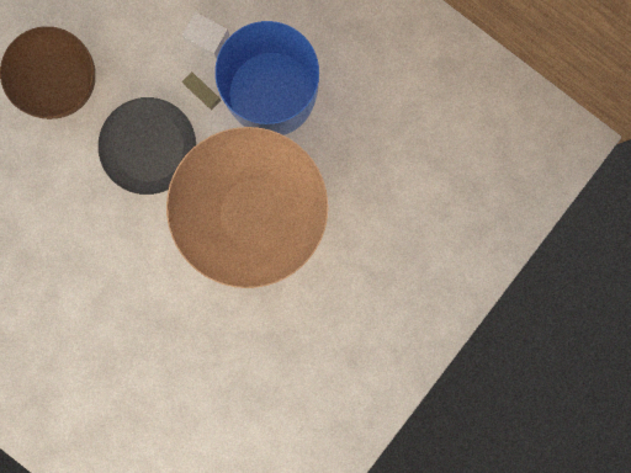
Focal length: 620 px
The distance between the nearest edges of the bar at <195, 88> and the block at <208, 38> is 4.3 cm.
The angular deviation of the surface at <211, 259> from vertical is 28°.
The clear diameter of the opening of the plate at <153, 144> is 16.2 cm.
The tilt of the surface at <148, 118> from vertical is 88°.
